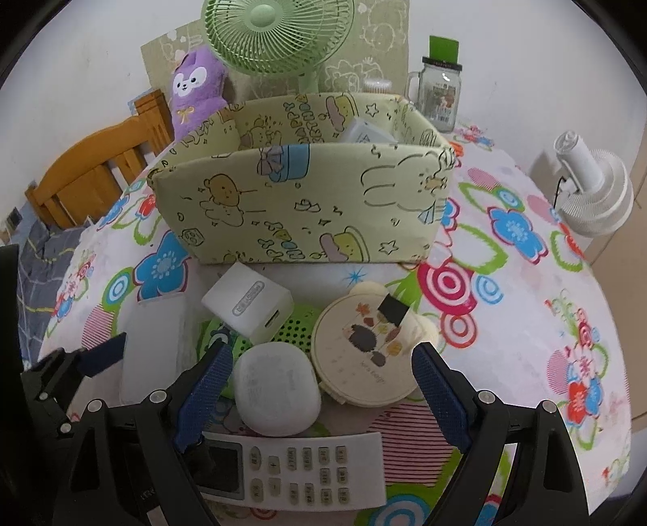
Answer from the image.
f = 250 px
Tell me the distance between the camera and the yellow-green fabric box located at (299, 202). Use cm. Reply in plain English.
14 cm or so.
How far is the white charger plug located at (248, 309) located from the purple plush toy located at (194, 93)? Use cm. Reply in plain English.
I get 47 cm.
Is the white rounded case located at (277, 395) less than 7.2 cm from the camera? (Y/N)
N
In this picture, how far from the camera is the spot at (415, 336)? Use cm. Reply in plain English.
I'd estimate 15 cm.
What's the camera's distance to the white remote control located at (299, 474)? Use cm. Reply in plain English.
10 cm, roughly.
